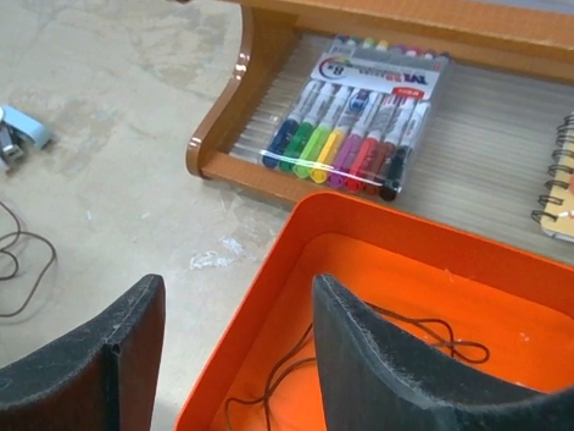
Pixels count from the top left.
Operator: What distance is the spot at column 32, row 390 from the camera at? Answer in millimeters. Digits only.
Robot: 66
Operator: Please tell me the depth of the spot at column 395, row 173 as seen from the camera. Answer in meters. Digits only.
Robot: 0.361
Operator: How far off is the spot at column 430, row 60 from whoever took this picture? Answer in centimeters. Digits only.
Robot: 41.4
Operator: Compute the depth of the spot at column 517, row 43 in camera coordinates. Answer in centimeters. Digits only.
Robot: 24.5
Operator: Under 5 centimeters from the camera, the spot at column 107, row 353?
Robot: No
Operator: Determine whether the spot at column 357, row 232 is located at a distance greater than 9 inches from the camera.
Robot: Yes
